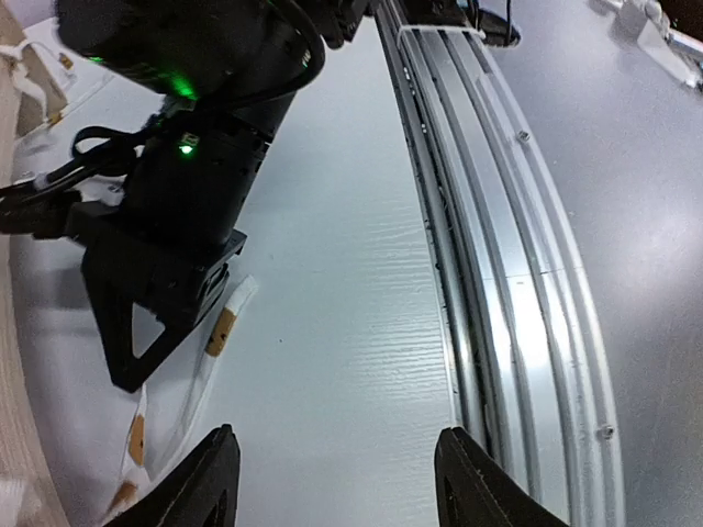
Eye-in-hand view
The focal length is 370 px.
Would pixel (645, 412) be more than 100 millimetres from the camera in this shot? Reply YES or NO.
YES
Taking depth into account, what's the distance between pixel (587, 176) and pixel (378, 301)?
about 221 millimetres
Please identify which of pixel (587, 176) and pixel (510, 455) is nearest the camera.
pixel (510, 455)
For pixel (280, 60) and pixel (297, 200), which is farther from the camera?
pixel (297, 200)
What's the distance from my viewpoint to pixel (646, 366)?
about 211 millimetres
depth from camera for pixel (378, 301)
about 244 millimetres
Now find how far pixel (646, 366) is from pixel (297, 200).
about 301 millimetres
